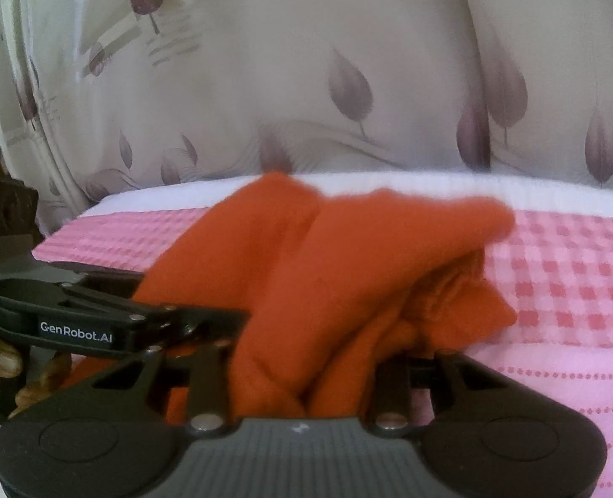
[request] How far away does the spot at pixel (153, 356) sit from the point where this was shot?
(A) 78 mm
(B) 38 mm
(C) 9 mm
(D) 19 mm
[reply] A
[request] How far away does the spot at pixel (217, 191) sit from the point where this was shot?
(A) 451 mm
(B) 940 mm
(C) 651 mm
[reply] A
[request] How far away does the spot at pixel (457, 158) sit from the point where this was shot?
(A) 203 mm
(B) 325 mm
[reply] B
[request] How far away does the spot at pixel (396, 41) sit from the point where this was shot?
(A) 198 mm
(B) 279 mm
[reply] B
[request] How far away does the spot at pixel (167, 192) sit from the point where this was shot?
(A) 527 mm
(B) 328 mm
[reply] A
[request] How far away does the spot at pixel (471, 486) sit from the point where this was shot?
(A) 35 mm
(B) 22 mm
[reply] A
